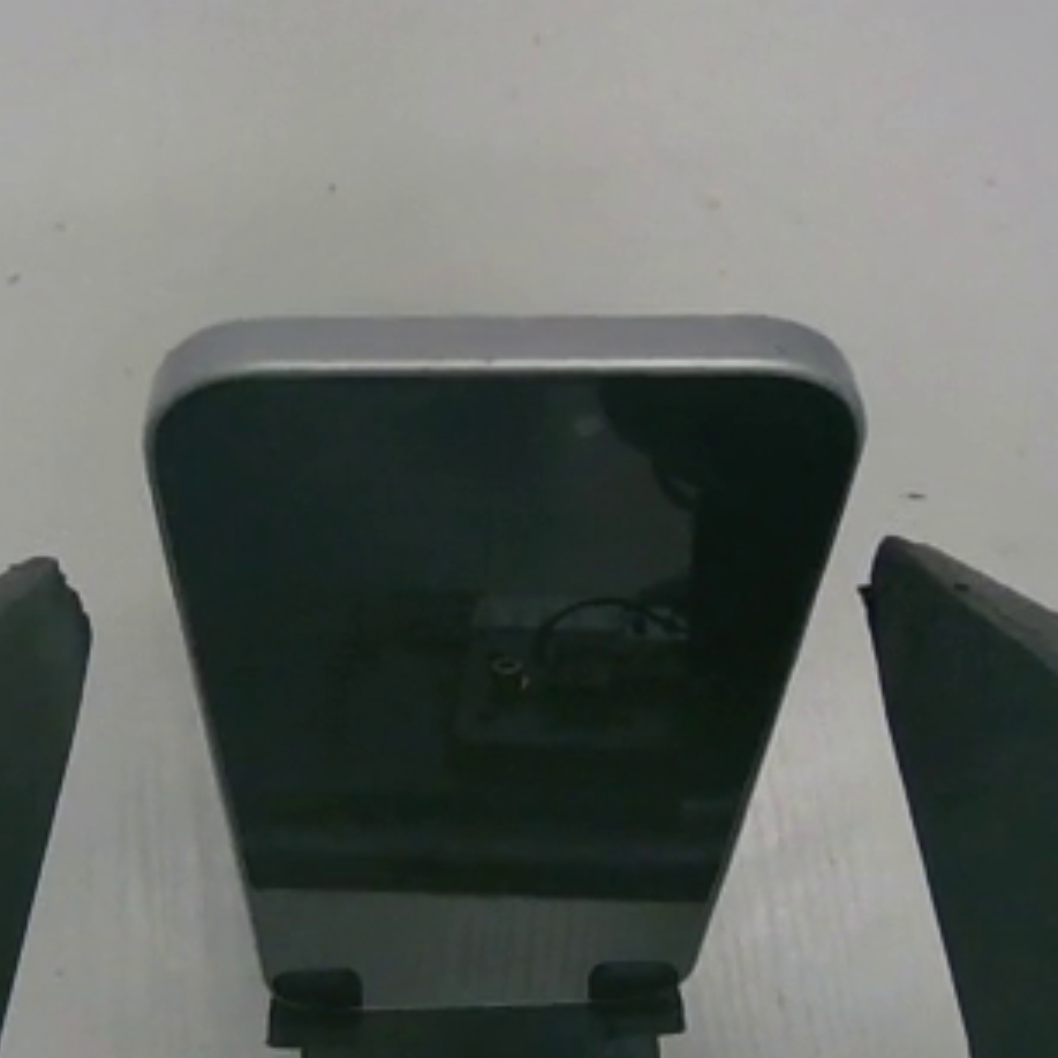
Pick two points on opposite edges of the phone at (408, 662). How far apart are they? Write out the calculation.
Real span ~ 7.2 cm
Endpoints: (195, 662), (793, 662)
Span in pixels = 793 - 195 = 598 px
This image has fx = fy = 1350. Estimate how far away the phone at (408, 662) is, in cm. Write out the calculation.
Distance from the camera = focal length * real span / span in pixels = 1350 * 7.2 / 598 = 16.3 cm
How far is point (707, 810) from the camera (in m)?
0.19
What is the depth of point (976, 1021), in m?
0.12
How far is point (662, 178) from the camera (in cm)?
32.7
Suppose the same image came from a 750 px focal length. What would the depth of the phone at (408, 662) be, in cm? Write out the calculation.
Distance from the camera = focal length * real span / span in pixels = 750 * 7.2 / 598 = 9.0 cm
